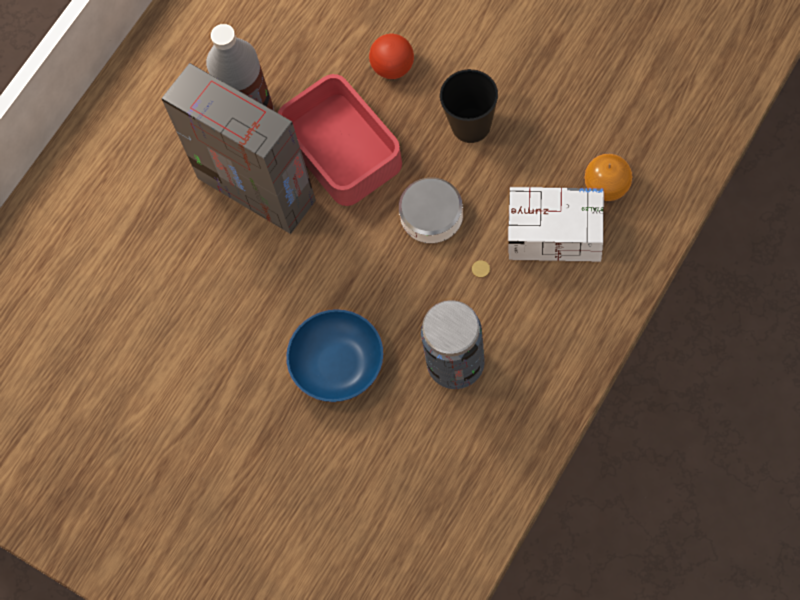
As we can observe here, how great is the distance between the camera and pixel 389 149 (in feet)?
7.023

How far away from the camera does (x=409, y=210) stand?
81.44 inches

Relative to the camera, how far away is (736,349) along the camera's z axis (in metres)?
2.699

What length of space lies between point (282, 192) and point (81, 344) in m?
0.345

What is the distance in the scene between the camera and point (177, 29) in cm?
224.3

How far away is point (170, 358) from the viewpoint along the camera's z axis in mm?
2055

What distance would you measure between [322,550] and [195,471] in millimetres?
197

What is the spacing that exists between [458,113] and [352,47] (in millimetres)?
189

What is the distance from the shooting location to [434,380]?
2007 mm

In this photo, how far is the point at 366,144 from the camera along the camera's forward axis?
7.041 feet

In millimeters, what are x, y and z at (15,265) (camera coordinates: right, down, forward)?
(-526, -47, 2124)

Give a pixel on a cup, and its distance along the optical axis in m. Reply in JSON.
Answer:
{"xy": [469, 104], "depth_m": 2.145}

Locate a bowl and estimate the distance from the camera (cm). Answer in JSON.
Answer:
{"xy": [334, 355], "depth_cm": 203.4}

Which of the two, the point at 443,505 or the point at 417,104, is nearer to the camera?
the point at 443,505

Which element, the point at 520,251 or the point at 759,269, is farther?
the point at 759,269

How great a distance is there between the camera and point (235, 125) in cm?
191.7

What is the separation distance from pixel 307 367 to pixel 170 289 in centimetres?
22.4

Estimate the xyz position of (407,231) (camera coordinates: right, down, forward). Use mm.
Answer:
(10, -92, 2082)

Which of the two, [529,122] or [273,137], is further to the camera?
[529,122]
